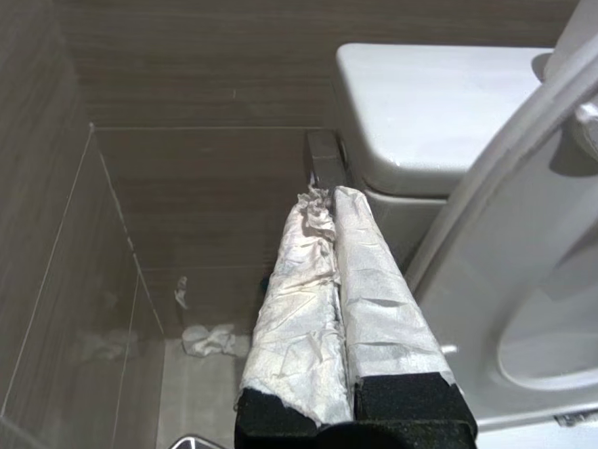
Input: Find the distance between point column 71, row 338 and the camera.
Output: 462 mm
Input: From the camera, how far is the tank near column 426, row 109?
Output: 347 mm
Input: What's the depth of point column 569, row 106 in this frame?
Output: 234 mm
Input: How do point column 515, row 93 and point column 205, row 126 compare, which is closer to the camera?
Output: point column 515, row 93
